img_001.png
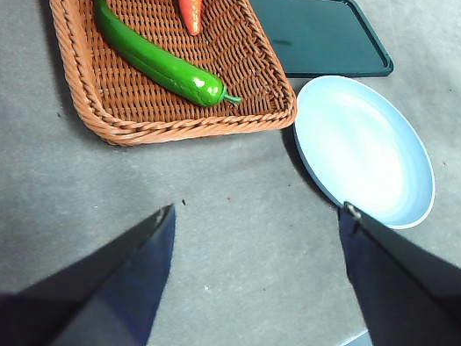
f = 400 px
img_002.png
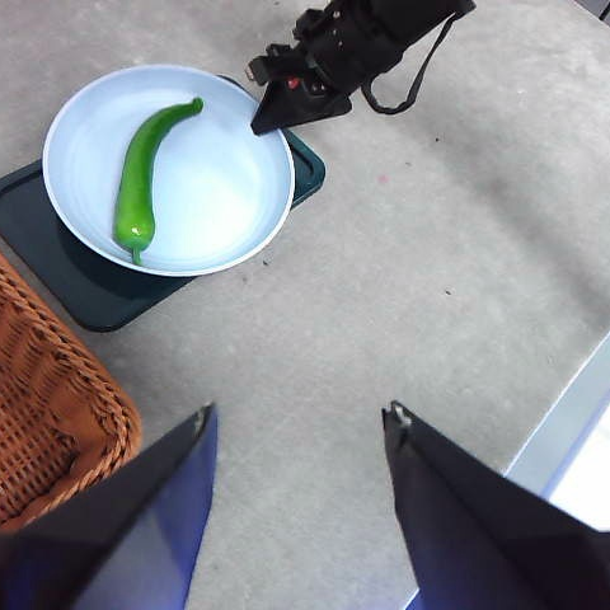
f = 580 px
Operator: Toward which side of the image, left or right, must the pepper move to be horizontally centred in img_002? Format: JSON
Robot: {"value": "right"}
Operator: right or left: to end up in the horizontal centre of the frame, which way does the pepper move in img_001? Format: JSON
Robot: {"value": "right"}
